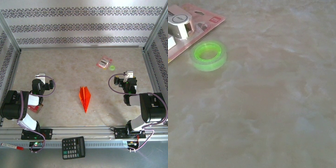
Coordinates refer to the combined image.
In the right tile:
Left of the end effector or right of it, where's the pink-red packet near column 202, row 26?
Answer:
left
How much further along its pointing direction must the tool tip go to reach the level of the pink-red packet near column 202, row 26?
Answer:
0.214 m
